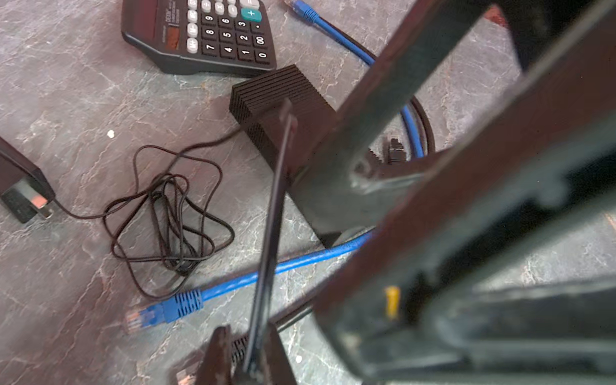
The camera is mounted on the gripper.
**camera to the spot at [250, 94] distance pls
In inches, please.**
about 10.4 in

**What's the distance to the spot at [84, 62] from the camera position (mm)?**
about 271 mm

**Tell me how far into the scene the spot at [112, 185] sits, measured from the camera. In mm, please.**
about 224 mm

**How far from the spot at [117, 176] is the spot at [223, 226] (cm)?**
about 8.7 cm

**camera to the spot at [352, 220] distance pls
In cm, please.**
about 8.9 cm

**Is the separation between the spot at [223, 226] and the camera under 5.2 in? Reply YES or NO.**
NO

